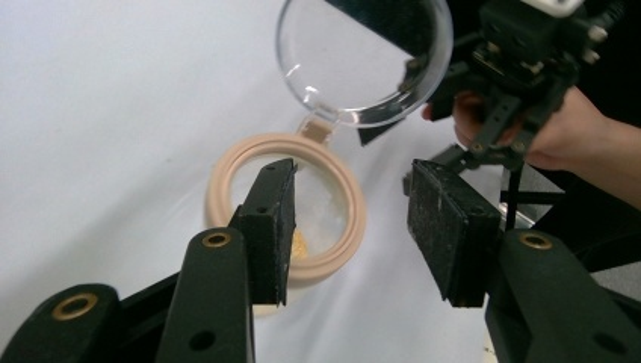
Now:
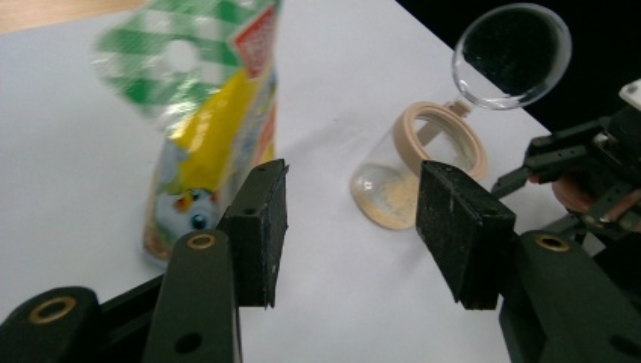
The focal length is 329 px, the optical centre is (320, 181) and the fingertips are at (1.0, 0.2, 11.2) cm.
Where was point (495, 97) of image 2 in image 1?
[359, 104]
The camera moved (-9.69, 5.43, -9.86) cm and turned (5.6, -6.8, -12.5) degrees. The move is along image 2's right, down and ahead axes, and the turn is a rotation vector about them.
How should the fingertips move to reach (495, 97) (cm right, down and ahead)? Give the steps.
In image 1: (359, 104)
Lens distortion: small
Corrected for the turn = (359, 104) rotated by (-5.6, 6.8, 12.5) degrees = (411, 150)
Shift in x = 411 - 495 = -84 px
Pixels from centre = 411 - 320 = 91 px
Depth = (focal length * move right - pixels from centre * move ahead) / shift = (329 * (-9.69) - 91 * (-9.86)) / (-84) = (-3188.01 - (-897.26)) / (-84) = -2290.75 / (-84) = 27.3 cm
Right of the camera = (x - centre x) * depth / focal length = (495 - 320) * 27.3 / 329 = 14.5 cm
Down from the camera = (y - centre y) * depth / focal length = (97 - 181) * 27.3 / 329 = -7.0 cm
From the fingertips = (right, down, depth) - fingertips = (14.5, -7.0, 27.3) - (1.0, 0.2, 11.2) = (13.5, -7.2, 16.1) cm
If I closed now, would that point be between the fingertips? no
